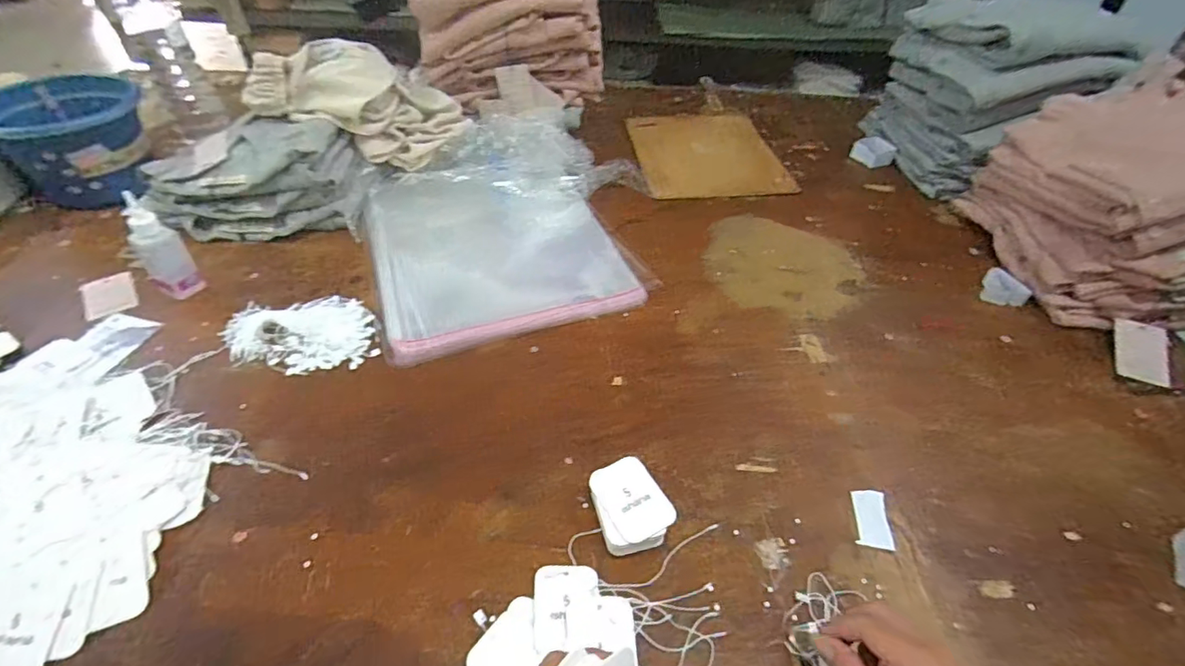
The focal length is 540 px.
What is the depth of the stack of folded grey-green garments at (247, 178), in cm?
73.9
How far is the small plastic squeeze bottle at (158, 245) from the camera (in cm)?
61.5
